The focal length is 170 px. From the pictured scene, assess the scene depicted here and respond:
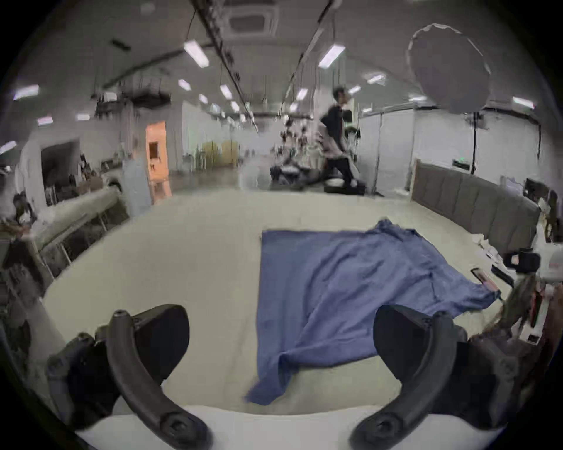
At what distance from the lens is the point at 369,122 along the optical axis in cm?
304.0

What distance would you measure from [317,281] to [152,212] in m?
0.955

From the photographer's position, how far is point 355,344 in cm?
21.5

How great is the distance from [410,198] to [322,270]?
4.400 ft

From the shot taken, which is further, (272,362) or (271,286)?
(271,286)

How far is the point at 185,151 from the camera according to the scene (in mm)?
5612

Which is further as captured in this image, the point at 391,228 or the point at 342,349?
the point at 391,228

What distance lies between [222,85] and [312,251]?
25.438 ft

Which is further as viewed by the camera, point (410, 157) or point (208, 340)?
point (410, 157)

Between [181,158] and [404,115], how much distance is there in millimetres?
7231

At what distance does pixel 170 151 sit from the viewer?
5432 millimetres

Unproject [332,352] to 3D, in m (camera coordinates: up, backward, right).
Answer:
(-0.203, -0.209, 0.081)

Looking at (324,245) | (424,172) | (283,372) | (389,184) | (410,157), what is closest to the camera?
(283,372)

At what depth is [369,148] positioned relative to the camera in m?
3.262

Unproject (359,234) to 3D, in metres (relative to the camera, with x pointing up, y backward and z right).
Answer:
(-0.032, -0.566, 0.281)

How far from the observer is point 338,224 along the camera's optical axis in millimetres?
671

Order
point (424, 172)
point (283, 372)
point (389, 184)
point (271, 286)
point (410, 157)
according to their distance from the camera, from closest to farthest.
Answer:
point (283, 372), point (271, 286), point (424, 172), point (410, 157), point (389, 184)

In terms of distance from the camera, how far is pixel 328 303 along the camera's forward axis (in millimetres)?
303

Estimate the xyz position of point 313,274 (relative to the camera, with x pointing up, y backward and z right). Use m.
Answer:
(-0.116, -0.383, 0.076)

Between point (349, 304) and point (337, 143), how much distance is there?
96.48 inches

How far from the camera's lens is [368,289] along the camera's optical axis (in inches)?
12.91

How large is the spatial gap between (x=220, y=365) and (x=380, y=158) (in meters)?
3.847

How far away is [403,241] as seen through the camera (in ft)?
1.658
